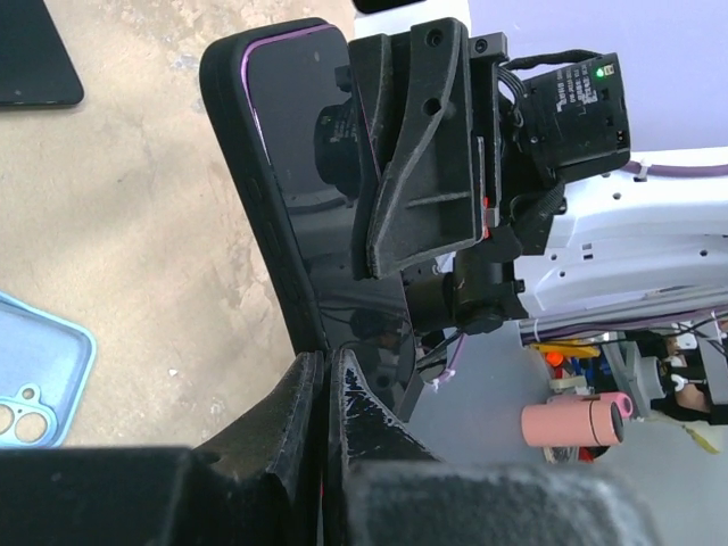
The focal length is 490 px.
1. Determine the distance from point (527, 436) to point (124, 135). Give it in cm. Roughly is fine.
approx. 70 cm
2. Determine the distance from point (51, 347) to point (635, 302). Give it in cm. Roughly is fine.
approx. 74 cm
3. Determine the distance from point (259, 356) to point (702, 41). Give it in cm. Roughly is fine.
approx. 60 cm
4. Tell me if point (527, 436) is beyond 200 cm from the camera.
no
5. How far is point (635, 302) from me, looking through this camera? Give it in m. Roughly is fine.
approx. 0.73 m
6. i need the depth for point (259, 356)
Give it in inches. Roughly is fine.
approx. 16 in
